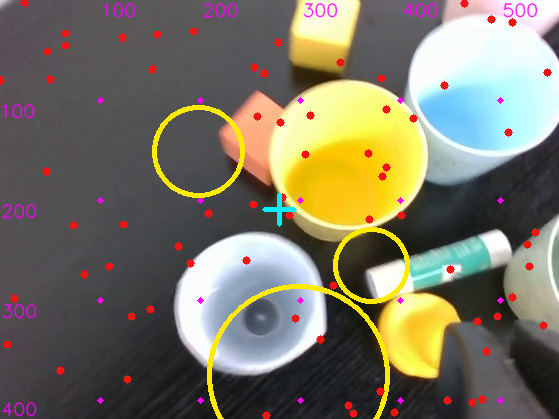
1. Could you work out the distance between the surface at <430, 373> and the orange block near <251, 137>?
~0.165 meters.
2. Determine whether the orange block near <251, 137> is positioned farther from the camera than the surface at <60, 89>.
No.
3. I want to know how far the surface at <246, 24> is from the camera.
~0.417 meters.
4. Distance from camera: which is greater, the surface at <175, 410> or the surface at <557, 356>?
The surface at <175, 410>.
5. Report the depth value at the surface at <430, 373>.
~0.307 meters.
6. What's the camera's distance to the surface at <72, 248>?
~0.364 meters.
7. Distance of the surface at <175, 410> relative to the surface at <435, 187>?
~0.210 meters.
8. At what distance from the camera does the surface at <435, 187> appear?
~0.374 meters.
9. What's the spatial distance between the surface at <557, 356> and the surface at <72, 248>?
~0.319 meters.
